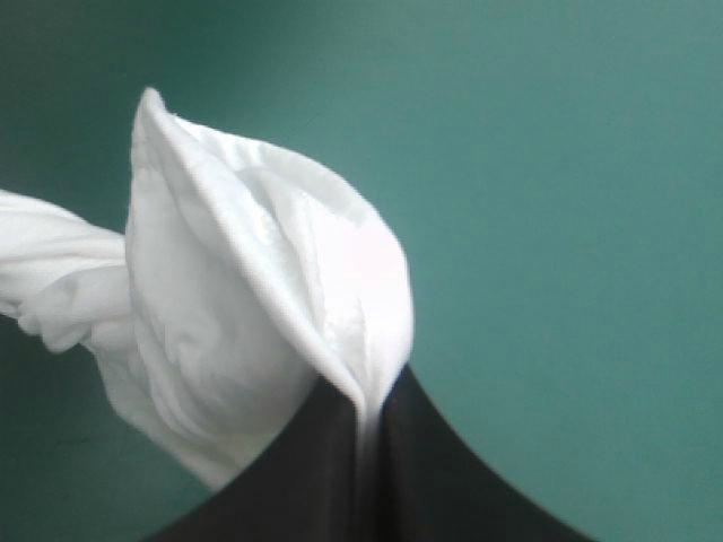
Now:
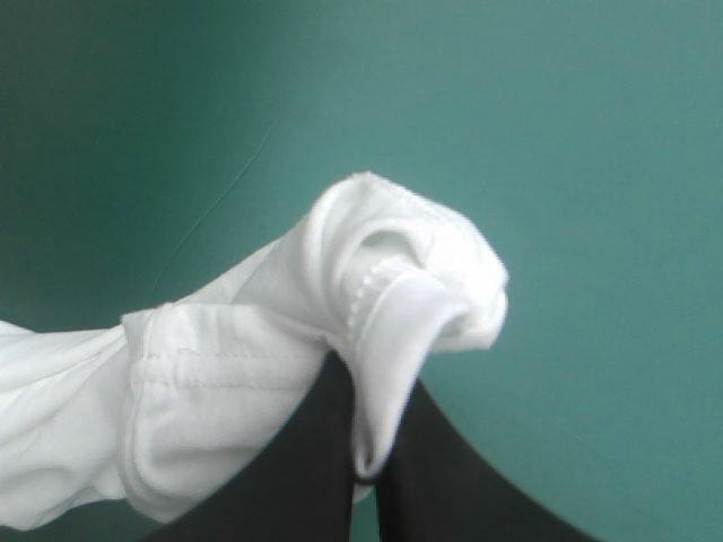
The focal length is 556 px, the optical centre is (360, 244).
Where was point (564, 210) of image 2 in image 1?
[524, 179]
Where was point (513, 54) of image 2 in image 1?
[505, 72]
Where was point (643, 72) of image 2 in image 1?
[588, 99]
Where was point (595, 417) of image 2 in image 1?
[525, 311]
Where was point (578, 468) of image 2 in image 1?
[509, 341]
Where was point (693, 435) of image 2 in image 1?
[586, 333]
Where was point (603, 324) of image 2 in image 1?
[539, 255]
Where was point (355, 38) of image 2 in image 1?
[401, 43]
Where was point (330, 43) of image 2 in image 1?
[384, 43]
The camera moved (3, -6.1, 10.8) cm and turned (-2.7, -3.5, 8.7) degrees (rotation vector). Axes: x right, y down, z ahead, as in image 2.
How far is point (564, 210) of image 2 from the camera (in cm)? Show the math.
In image 1: (524, 179)
Lens distortion: small
With the camera's turn undone = (524, 179) rotated by (2.7, 3.5, -8.7) degrees = (549, 123)
Disparity in y = 123 - 210 = -87 px
Pixels from centre = 123 - 244 = -121 px
Depth = (focal length · move down - pixels from centre · move ahead) / disparity = (556 · (-6.1) - (-121) · 10.8) / (-87) = (-3391.6 - (-1306.8)) / (-87) = -2084.8 / (-87) = 24.0 cm
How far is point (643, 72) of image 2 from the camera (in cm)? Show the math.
In image 1: (588, 99)
Lens distortion: small
With the camera's turn undone = (588, 99) rotated by (2.7, 3.5, -8.7) degrees = (605, 29)
Disparity in y = 29 - 72 = -43 px
Pixels from centre = 29 - 244 = -215 px
Depth = (focal length · move down - pixels from centre · move ahead) / disparity = (556 · (-6.1) - (-215) · 10.8) / (-43) = (-3391.6 - (-2322)) / (-43) = -1069.6 / (-43) = 24.9 cm
